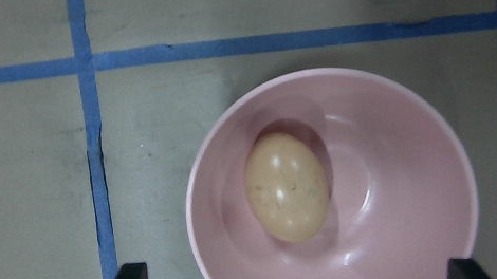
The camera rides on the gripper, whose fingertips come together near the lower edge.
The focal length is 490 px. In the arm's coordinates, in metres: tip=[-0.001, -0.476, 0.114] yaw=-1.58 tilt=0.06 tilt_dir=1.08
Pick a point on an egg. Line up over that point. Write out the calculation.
Egg: pixel (287, 184)
Where the gripper would land: (289, 199)
Error right in the image: about -0.001 m
Error up in the image: about 0.007 m
Image right, in the arm's axes = (cos(yaw), sin(yaw)) = (cos(-1.58), sin(-1.58)) = (-0.009, -1.000)
Image up, in the arm's axes = (-sin(yaw), cos(yaw)) = (1.000, -0.009)
Move = error right * image right + error up * image up = -0.001 * (-0.009, -1.000) + 0.007 * (1.000, -0.009) = (0.007, 0.001) m
Target = tip + move = (-0.001, -0.476) + (0.007, 0.001) = (0.006, -0.475) m
Length of the move = sqrt(0.007^2 + 0.001^2) = 0.007 m
Already lined up (within 0.02 m)? 0.007 < 0.02, so yes
